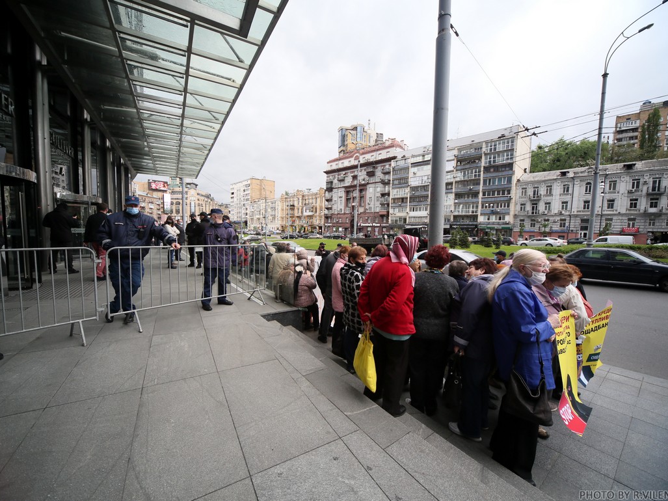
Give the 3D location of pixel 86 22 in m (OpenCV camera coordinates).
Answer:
(-5.14, -4.72, 5.44)

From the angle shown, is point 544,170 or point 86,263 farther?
point 544,170

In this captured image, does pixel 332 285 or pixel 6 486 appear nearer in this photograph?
pixel 6 486

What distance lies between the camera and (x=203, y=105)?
903 cm

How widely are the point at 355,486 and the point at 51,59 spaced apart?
1069 cm

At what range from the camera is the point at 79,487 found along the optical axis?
1571 mm

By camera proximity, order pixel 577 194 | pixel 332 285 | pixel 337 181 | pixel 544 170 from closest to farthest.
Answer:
pixel 332 285, pixel 577 194, pixel 544 170, pixel 337 181

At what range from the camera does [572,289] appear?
3.47m

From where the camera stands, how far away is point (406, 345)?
9.58 ft

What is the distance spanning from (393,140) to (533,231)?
36.9 m

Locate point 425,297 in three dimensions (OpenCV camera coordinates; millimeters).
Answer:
(983, 520, 3109)

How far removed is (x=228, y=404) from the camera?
8.01ft

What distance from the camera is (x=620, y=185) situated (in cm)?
4520

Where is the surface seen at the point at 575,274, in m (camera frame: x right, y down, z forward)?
(2.96, 0.30, 3.60)

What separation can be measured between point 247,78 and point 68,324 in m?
7.19

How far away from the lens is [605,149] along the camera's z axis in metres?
57.0

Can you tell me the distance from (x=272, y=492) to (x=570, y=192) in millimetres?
60990

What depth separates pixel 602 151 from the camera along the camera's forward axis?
58.7 m

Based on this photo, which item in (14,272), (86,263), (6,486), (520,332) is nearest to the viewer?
(6,486)

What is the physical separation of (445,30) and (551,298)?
4.39 meters

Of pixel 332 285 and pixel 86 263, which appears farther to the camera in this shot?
pixel 86 263

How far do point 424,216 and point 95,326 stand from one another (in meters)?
61.6

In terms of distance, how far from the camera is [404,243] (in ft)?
9.65
